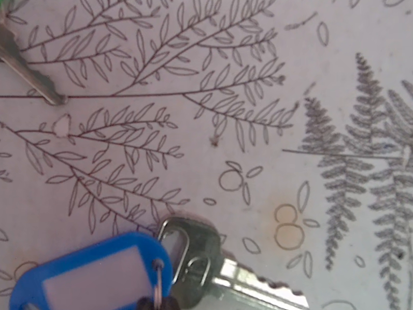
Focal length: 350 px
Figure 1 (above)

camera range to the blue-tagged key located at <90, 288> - 0.101 m
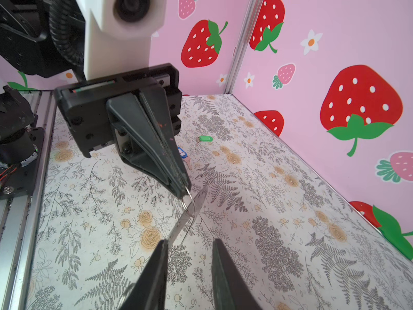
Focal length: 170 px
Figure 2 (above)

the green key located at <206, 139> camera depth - 0.574 m
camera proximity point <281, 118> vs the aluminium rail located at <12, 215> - The aluminium rail located at <12, 215>
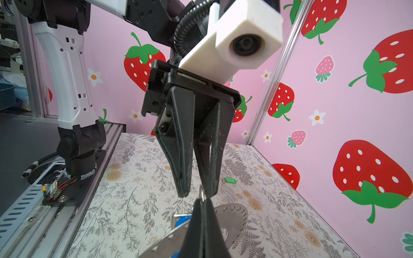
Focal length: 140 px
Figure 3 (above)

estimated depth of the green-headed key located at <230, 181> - 0.553 m
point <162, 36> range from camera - 0.195 m
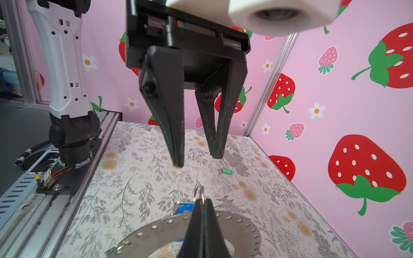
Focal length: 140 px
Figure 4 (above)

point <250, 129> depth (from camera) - 0.909 m
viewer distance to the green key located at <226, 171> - 0.556 m
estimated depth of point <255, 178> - 0.571 m
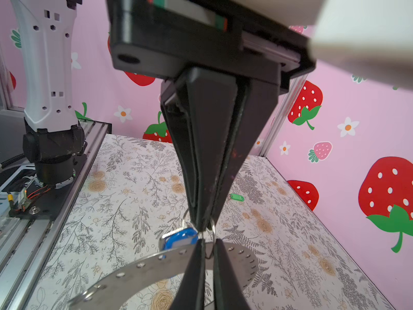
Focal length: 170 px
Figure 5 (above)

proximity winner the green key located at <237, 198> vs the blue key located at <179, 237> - The blue key
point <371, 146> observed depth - 0.508 m
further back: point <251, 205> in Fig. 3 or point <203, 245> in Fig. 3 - Point <251, 205> in Fig. 3
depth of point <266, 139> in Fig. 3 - 0.831 m
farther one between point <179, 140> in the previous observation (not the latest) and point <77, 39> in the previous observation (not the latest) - Point <77, 39> in the previous observation (not the latest)
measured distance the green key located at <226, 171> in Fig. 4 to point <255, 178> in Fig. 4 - 0.124 m
